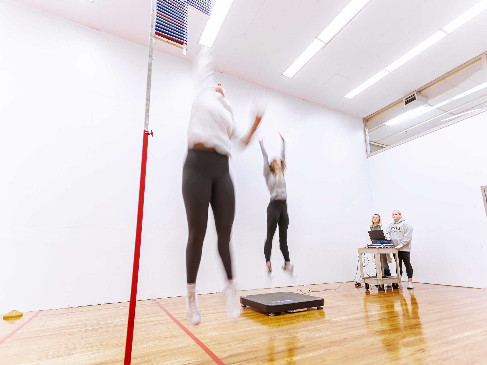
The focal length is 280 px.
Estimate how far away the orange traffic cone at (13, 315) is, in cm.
320.5
